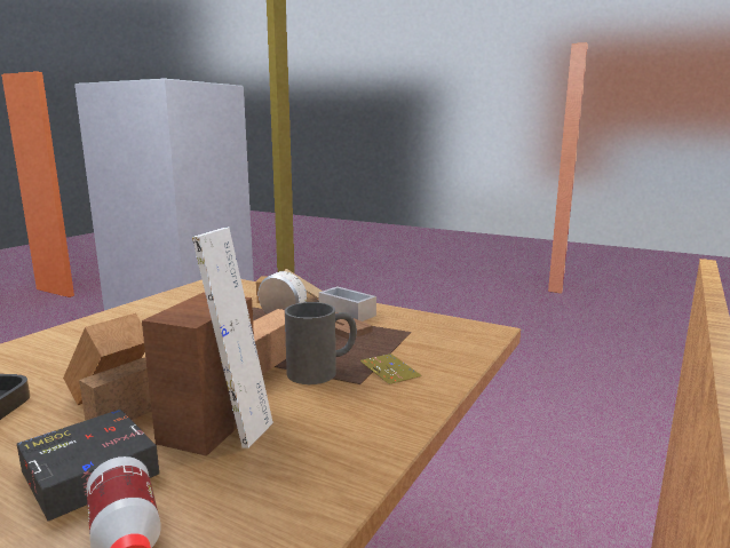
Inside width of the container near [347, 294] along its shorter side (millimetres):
38
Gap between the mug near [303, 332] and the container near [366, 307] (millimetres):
172
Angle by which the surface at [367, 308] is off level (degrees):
90
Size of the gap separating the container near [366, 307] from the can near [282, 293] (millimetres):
47
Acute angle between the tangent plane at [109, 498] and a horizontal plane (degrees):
20
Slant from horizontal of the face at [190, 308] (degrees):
0
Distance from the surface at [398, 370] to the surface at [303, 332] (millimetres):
155
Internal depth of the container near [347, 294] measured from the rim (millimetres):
31
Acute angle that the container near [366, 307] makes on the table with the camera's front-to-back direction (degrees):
50
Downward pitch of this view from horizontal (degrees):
15
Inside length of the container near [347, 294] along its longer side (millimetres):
85
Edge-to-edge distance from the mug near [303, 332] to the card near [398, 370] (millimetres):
30
